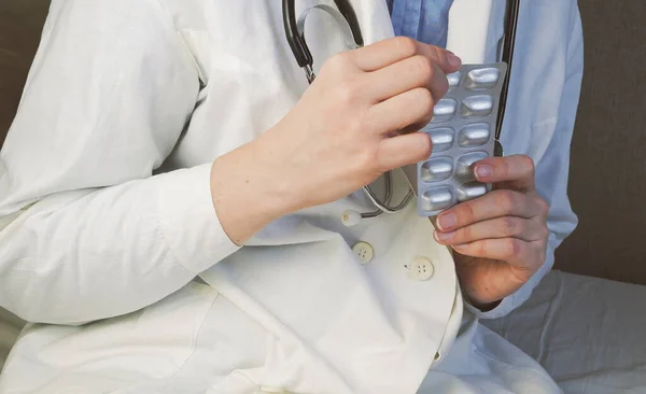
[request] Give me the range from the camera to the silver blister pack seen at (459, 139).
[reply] 700 millimetres.
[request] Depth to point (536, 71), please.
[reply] 860 millimetres.
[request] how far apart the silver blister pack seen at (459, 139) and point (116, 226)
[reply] 230 millimetres.
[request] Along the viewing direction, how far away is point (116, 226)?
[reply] 711 millimetres.
